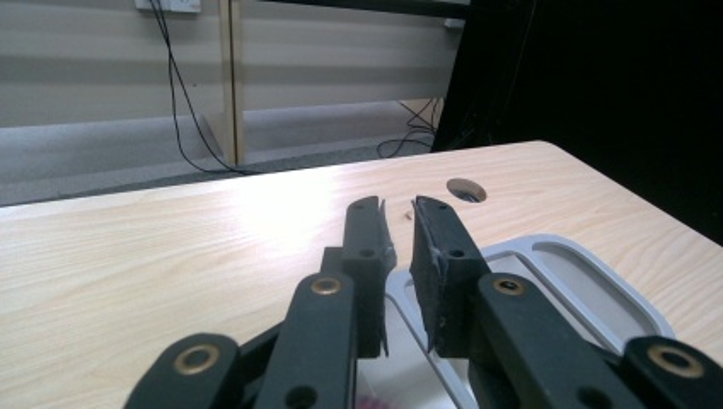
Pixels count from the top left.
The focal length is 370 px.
How much distance lies between pixel [514, 92] and pixel [60, 196], point to point (metres)?
=> 1.63
I'd like the distance from the camera to pixel [514, 92]. Report lengths in metres.
=> 1.39
Is the camera closer to pixel [679, 126] than to pixel [485, 208]? Return a boolean.
=> False
